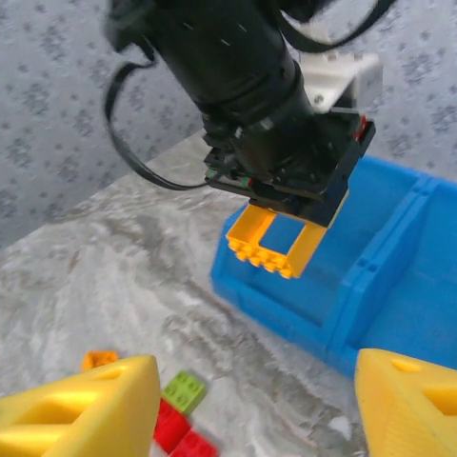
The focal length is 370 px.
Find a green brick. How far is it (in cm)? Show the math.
Pixel: (185, 392)
Edges: (170, 380), (198, 403)
Apparent size = sqrt((198 - 170)**2 + (403 - 380)**2) = 36 px
True size ~ 3.6 cm
Distance = focal length * true size / apparent size = 370 * 3.6 / 36 = 37.0 cm
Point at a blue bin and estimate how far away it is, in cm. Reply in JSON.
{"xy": [434, 270], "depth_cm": 47.0}
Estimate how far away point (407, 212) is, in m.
0.395
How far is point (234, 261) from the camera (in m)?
0.432
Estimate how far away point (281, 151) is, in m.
0.210
